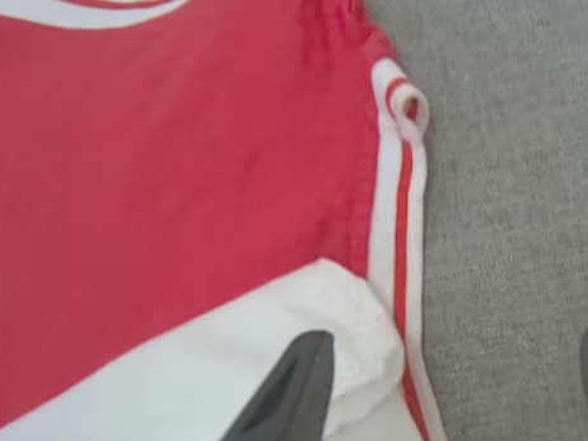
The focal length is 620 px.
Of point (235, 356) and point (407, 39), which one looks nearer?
point (235, 356)

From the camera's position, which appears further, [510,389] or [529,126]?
[529,126]

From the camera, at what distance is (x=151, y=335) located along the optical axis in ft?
0.635

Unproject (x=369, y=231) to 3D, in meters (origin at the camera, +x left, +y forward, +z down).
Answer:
(-0.021, 0.179, 0.003)

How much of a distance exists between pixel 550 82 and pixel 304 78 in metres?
0.074

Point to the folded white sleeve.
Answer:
[172,436]

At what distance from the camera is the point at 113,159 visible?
0.225 metres

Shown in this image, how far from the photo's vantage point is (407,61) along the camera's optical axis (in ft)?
0.662

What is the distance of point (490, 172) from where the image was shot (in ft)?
0.577

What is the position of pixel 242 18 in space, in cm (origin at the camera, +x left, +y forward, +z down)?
(1.4, 22.1, -6.3)

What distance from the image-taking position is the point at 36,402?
201 mm

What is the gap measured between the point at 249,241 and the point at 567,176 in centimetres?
9.3

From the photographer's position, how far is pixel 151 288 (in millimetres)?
200

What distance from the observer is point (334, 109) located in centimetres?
19.9

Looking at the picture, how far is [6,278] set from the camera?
0.729ft

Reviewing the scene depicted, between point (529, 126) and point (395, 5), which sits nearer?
point (529, 126)

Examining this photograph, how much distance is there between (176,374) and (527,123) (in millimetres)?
119

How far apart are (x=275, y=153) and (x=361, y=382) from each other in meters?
0.081
